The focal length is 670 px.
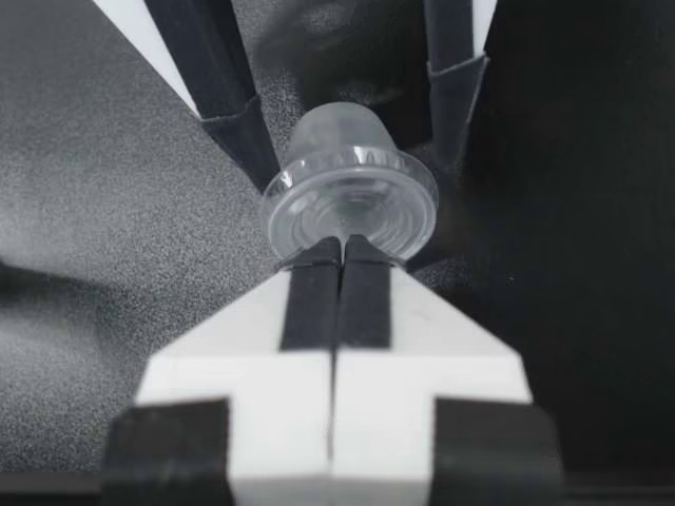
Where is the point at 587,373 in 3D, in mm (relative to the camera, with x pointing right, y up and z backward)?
(59, -26, -157)

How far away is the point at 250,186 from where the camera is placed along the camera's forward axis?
0.21m

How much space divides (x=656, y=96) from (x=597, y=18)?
1.06 inches

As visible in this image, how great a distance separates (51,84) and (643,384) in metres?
0.23

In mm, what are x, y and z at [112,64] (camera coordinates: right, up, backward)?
(-81, 72, -245)

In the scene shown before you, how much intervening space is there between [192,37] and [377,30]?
8.7 centimetres

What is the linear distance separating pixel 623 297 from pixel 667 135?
4.1cm

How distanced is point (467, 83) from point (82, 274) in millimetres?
152

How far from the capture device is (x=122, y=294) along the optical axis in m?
0.22

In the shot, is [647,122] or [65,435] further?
[65,435]

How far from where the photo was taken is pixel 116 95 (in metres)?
0.24

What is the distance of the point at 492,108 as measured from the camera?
0.18 m

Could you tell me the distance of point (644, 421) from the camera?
0.15 meters

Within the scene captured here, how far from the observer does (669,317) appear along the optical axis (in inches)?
6.02

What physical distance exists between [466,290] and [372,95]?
0.213 feet

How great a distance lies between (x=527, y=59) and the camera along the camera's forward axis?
0.587ft

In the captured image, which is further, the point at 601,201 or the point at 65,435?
the point at 65,435

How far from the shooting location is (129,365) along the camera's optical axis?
0.707 ft

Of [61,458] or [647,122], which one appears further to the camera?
[61,458]

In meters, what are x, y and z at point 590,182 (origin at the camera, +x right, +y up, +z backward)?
(0.063, 0.020, -0.166)

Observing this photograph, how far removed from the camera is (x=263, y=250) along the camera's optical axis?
0.20 metres
